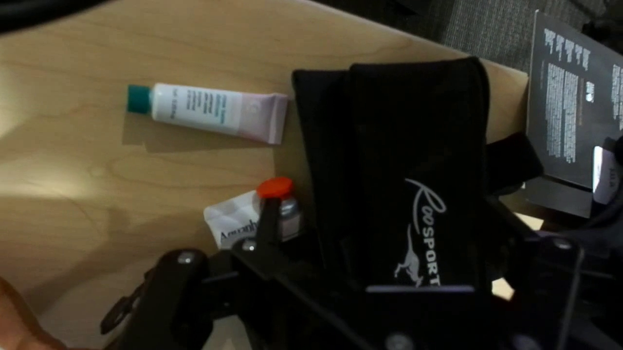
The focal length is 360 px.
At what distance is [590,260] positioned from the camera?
0.379 feet

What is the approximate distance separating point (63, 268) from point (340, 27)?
17.1 cm

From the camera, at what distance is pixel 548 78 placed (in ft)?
0.76

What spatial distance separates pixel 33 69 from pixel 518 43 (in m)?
1.34

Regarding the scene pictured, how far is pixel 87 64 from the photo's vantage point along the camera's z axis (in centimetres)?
14.7

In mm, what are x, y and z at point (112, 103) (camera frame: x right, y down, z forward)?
(-86, -31, 152)

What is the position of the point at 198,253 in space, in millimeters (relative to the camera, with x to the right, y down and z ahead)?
(-35, 24, 110)

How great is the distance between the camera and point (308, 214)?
0.614ft

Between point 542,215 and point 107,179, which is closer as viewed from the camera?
point 107,179

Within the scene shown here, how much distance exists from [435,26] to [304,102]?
1040 mm

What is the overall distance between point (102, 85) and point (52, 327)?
112 mm

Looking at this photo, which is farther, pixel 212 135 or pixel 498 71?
pixel 498 71

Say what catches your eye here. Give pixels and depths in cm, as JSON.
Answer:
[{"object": "orange-red cap", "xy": [275, 187], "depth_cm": 17.3}]

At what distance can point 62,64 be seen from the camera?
0.14 meters

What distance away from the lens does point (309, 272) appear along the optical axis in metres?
0.09

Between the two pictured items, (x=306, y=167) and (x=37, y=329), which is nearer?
(x=37, y=329)

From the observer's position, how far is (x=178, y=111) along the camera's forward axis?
0.15 meters

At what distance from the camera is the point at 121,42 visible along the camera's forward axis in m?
0.15
